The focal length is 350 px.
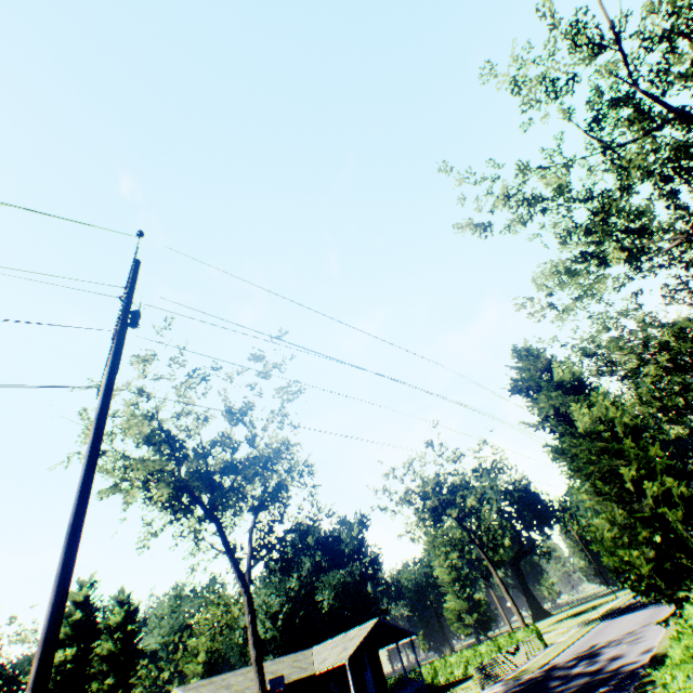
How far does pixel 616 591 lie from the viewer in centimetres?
7738

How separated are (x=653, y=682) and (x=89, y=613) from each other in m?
64.3

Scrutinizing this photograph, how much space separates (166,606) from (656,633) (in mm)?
94157

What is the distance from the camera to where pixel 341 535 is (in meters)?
61.2

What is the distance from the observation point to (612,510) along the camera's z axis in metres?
16.9

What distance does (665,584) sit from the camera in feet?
50.7

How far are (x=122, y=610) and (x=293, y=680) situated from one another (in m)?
41.8

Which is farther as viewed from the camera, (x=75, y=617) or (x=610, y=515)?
(x=75, y=617)

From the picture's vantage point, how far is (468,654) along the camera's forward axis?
37.2 m

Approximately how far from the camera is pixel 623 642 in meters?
22.7

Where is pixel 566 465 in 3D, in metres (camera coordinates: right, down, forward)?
(12.59, 6.77, 19.80)

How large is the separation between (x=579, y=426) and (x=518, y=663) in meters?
24.7

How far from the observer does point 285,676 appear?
31266mm

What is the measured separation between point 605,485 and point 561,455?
7.74ft

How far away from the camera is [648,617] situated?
2830cm

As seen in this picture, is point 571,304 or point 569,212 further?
point 571,304

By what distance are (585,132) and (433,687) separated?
168 feet

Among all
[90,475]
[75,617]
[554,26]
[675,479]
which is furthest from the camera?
[75,617]

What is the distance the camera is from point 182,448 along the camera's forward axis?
832 inches

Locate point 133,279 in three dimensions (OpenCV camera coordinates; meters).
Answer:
(-4.86, -1.52, 7.91)

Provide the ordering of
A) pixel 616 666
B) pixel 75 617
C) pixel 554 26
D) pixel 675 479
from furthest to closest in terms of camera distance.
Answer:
pixel 75 617 > pixel 616 666 > pixel 675 479 > pixel 554 26

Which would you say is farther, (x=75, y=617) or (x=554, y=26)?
(x=75, y=617)

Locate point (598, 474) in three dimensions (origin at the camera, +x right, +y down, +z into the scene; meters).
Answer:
(13.57, 6.91, 18.67)
